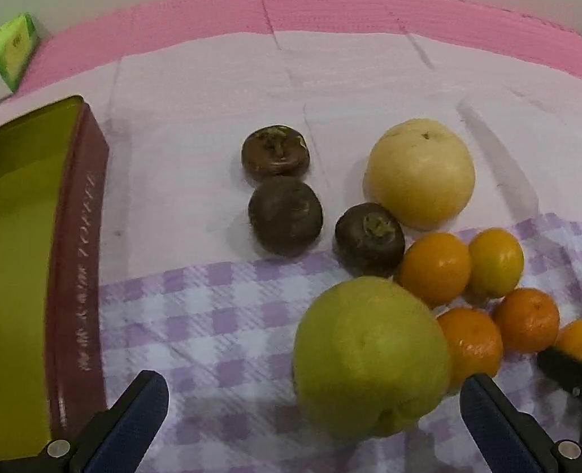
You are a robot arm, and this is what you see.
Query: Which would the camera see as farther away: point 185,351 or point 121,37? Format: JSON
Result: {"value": "point 121,37"}
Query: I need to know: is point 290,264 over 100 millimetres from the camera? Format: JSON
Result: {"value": true}
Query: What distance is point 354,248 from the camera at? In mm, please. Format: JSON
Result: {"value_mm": 168}
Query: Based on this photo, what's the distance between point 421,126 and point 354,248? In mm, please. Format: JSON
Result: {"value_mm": 80}
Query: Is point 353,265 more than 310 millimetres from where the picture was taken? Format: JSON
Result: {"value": false}
